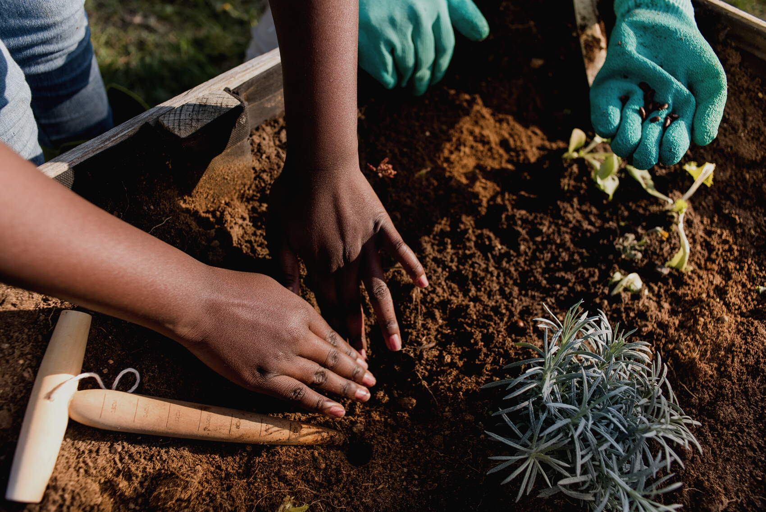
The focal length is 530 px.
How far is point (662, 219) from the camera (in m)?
0.642
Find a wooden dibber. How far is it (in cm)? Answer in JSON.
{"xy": [122, 414], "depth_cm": 45.1}
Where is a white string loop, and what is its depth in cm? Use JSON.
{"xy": [99, 381], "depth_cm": 46.9}
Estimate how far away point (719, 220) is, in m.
0.639
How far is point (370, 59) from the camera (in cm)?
64.9
